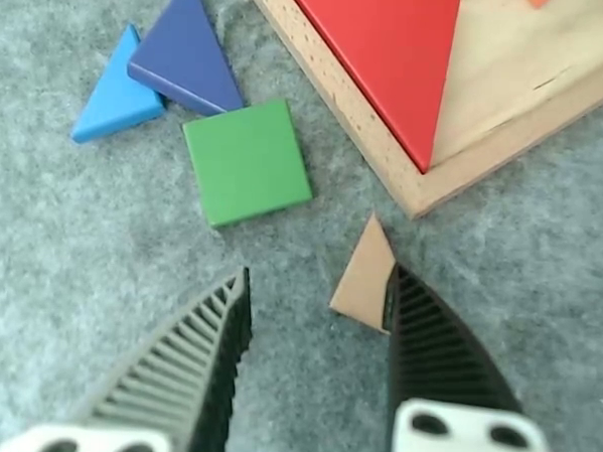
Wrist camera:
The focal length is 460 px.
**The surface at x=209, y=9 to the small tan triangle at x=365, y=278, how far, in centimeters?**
about 11 cm

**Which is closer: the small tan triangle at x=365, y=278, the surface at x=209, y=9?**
the small tan triangle at x=365, y=278

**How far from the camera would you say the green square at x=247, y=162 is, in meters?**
about 0.13 m

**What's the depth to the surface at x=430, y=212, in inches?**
about 6 in

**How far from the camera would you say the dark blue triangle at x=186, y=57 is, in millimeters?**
about 144 mm

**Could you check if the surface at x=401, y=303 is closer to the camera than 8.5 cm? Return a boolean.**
false

